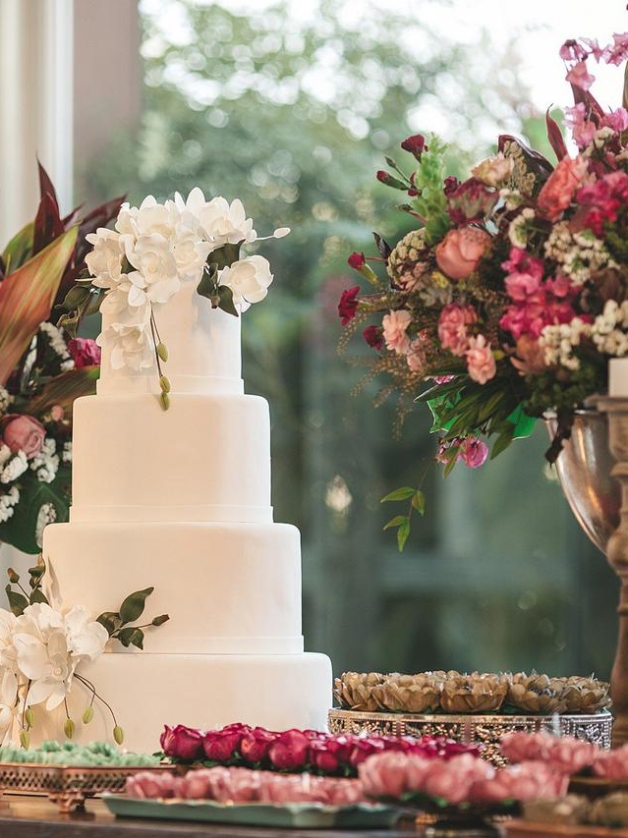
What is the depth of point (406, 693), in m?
3.32
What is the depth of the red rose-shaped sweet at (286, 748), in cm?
309.8
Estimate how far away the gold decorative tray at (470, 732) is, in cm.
328.8
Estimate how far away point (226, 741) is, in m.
3.14
